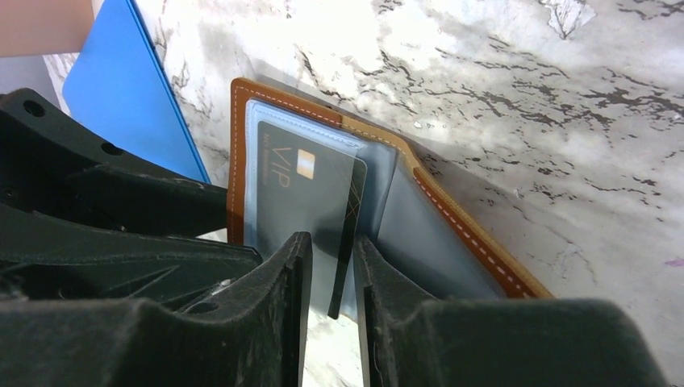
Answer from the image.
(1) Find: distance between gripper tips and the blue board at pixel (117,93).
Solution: 25 cm.
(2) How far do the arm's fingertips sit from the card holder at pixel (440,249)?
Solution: 5 cm.
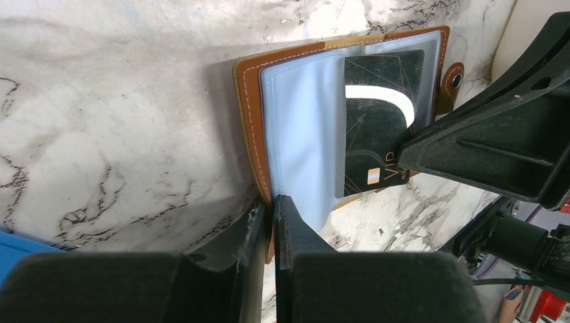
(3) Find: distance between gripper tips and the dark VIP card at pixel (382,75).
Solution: 9 cm.
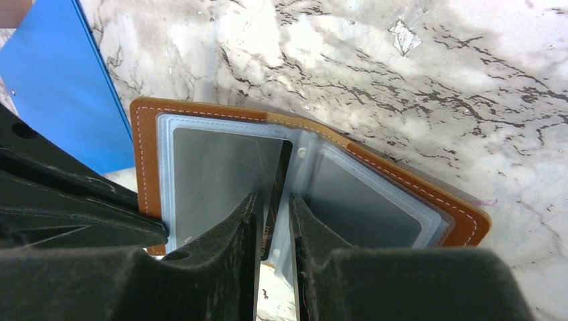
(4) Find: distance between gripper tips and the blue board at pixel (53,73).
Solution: 28 cm.
